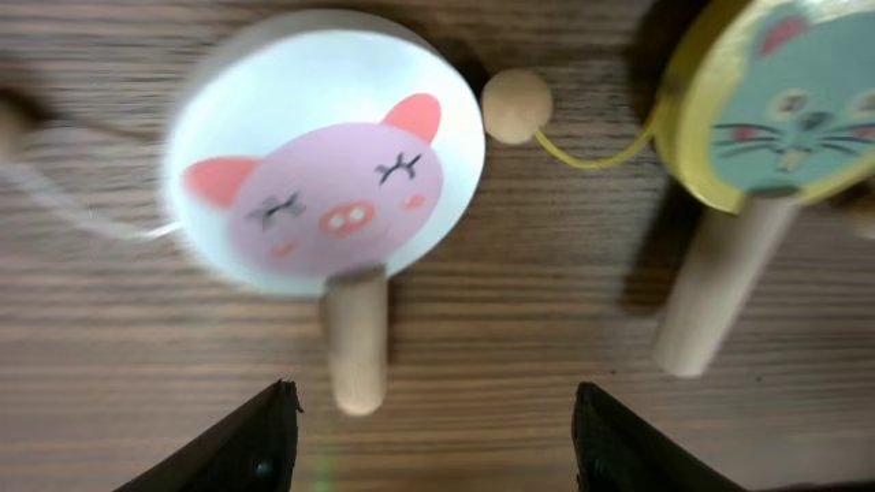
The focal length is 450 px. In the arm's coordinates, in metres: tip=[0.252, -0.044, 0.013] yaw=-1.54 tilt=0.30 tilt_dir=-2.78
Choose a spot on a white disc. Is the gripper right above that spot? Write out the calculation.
White disc: pixel (326, 149)
Spot straight below the gripper: (424, 306)
Gap right in the picture ≈ -0.014 m
Gap up in the picture ≈ 0.057 m
Picture right, in the arm's axes = (cos(yaw), sin(yaw)) = (cos(-1.54), sin(-1.54)) = (0.031, -1.000)
Picture up, in the arm's axes = (-sin(yaw), cos(yaw)) = (1.000, 0.031)
Move = gap right × picture right + gap up × picture up = -0.014 × (0.031, -1.000) + 0.057 × (1.000, 0.031) = (0.057, 0.016) m
New position = tip + move = (0.252, -0.044) + (0.057, 0.016) = (0.309, -0.028) m
Length of the move = √(0.057² + 0.016²) = 0.059 m
Lined up (within 0.02 m)? 0.059 ≥ 0.02, so no
